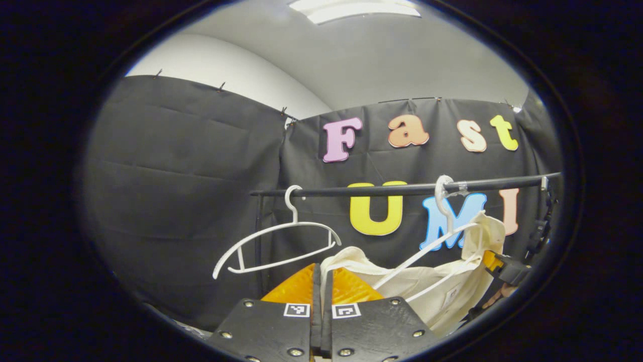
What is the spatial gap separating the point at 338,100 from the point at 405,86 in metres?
1.320

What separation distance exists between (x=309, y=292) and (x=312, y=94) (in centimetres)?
300.9

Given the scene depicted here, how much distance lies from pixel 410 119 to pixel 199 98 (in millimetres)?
1466

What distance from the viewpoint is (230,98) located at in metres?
0.957

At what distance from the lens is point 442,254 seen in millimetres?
573

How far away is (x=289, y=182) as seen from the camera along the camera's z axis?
1.157 meters

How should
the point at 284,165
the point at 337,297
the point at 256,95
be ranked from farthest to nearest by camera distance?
the point at 256,95, the point at 284,165, the point at 337,297

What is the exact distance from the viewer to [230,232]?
2.824 feet

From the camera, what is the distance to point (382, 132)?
946 millimetres

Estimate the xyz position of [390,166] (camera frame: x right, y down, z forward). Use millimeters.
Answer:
(409, -108, 879)

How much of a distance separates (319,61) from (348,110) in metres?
1.543

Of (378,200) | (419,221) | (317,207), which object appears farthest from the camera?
(317,207)

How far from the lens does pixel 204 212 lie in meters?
0.759

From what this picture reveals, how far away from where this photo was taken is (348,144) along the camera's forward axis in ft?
3.403

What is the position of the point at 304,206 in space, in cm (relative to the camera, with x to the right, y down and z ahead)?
(-11.2, 18.4, 104.2)

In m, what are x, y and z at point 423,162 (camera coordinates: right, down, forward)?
(0.583, -0.130, 0.773)

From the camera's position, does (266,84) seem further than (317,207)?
Yes

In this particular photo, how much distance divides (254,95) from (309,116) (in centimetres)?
99.2

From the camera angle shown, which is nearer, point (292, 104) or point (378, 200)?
point (378, 200)

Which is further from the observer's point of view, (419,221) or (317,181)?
(317,181)

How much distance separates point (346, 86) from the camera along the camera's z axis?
7.384ft

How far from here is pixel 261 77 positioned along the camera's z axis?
1597mm

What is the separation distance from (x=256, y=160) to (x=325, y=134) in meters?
0.554
